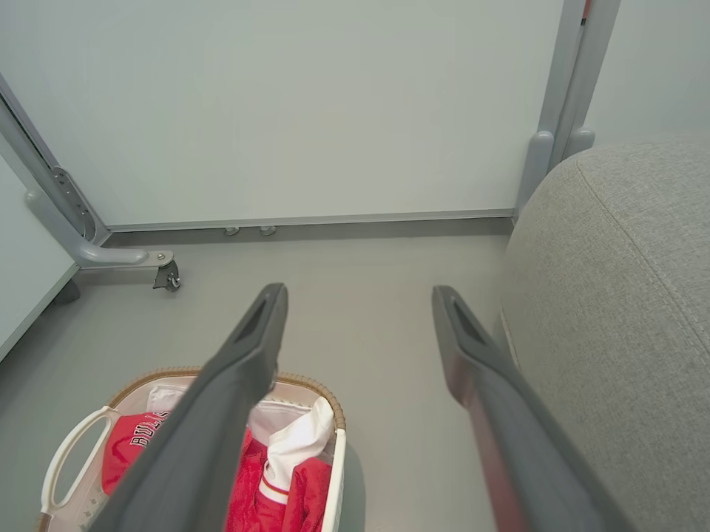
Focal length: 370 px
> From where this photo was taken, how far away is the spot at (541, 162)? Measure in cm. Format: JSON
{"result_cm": 65.2}
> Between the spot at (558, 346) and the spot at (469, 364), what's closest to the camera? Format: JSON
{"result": "spot at (469, 364)"}
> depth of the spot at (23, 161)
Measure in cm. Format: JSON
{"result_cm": 65.2}
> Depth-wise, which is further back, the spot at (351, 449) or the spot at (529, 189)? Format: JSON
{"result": "spot at (529, 189)"}
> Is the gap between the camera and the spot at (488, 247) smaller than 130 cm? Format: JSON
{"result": true}
